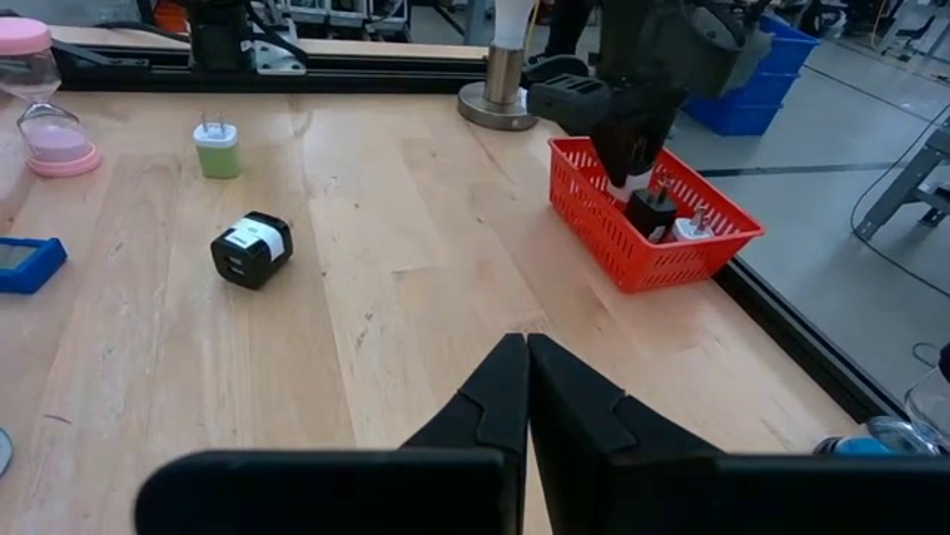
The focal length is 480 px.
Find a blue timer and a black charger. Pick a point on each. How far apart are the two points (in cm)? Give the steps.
Blue timer: at (31, 257), depth ≈ 27.7 cm
Black charger: at (253, 250), depth ≈ 29.0 cm
Difference in the image plane ≈ 12.4 cm
Depth difference = 29.0 − 27.7 = 1.3 cm
Distance = √(difference in the image plane² + depth difference²) = √(12.4² + 1.3²) = 12.5 cm
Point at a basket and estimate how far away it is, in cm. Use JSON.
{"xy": [644, 265], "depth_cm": 33.2}
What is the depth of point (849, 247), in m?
2.126
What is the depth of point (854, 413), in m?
0.302
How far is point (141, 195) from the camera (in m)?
0.359
